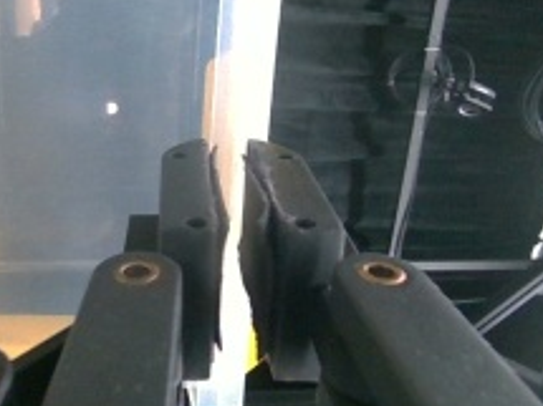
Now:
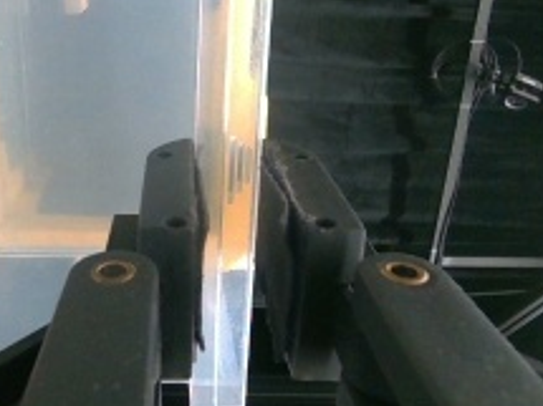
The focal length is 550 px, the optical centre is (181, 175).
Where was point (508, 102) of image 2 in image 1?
[462, 109]
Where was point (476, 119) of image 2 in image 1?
[431, 126]
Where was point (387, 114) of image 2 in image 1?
[345, 121]
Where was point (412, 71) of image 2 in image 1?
[370, 78]
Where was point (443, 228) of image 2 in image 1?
[400, 233]
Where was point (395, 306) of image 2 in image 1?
on the gripper
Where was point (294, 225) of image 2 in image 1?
on the gripper
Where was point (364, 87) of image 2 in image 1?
[323, 93]
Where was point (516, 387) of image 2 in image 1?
on the gripper
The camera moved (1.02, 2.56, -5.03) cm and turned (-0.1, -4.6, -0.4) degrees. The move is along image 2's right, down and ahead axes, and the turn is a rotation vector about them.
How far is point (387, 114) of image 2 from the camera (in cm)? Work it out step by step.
Match in image 1: (345, 121)
Lens distortion: small
With the camera's turn undone = (345, 121) rotated by (0.1, 4.6, 0.4) degrees = (395, 120)
Parallax in x = 395 - 387 = 8 px, too small to triangulate
Depth by eye ~ 211.0 cm
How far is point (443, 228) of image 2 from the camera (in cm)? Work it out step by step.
Match in image 1: (400, 233)
Lens distortion: small
With the camera's turn undone = (400, 233) rotated by (0.1, 4.6, 0.4) degrees = (452, 236)
Parallax in x = 452 - 443 = 9 px, too small to triangulate
Depth by eye ~ 222.9 cm
